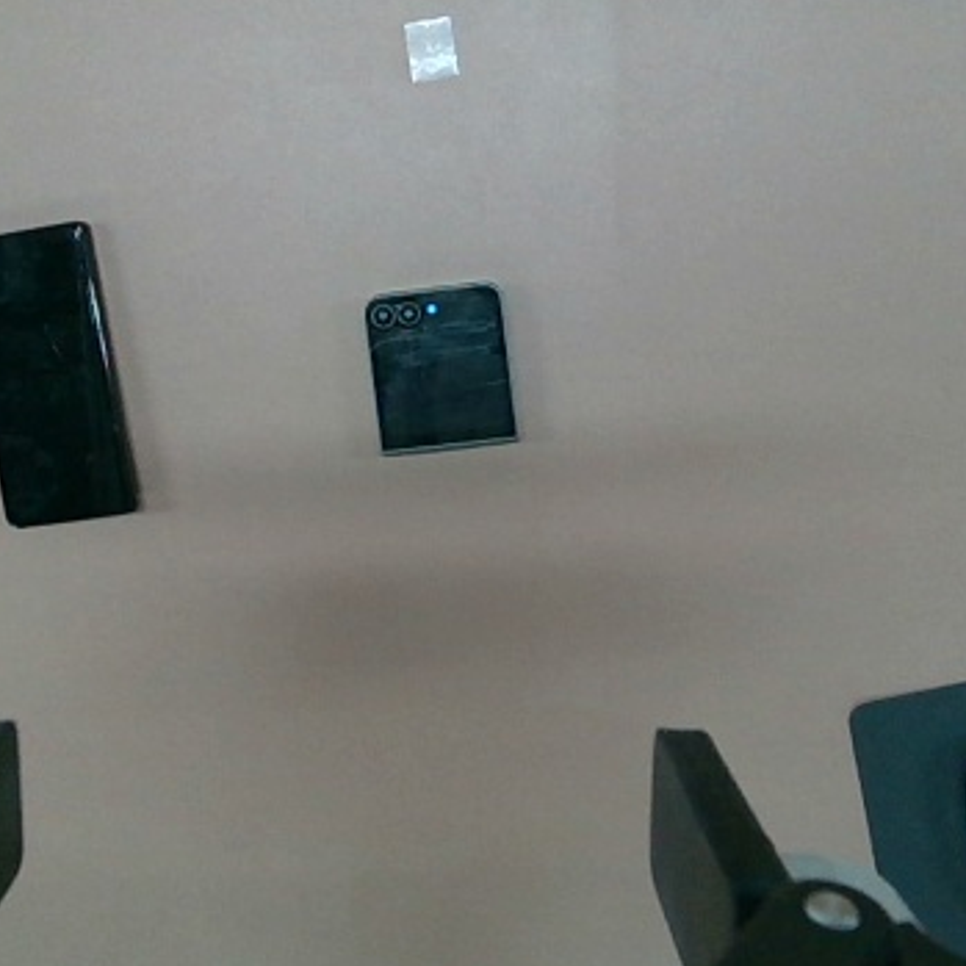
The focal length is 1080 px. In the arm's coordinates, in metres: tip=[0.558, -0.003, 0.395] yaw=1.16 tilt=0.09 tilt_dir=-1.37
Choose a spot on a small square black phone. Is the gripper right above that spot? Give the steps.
Small square black phone: at (438, 350)
Going straight down, the gripper lands at: (441, 361)
Offset right in the image: about -0.001 m
Offset up in the image: about 0.006 m
Image right, in the arm's axes = (cos(yaw), sin(yaw)) = (cos(1.16), sin(1.16)) = (0.399, 0.917)
Image up, in the arm's axes = (-sin(yaw), cos(yaw)) = (-0.917, 0.399)
Move = offset right * image right + offset up * image up = -0.001 * (0.399, 0.917) + 0.006 * (-0.917, 0.399) = (-0.006, 0.001) m
Goal = tip + move = (0.558, -0.003) + (-0.006, 0.001) = (0.552, -0.002) m
Length of the move = sqrt((-0.006)^2 + 0.001^2) = 0.006 m
Lined up (within 0.02 m)? 0.006 < 0.02, so yes
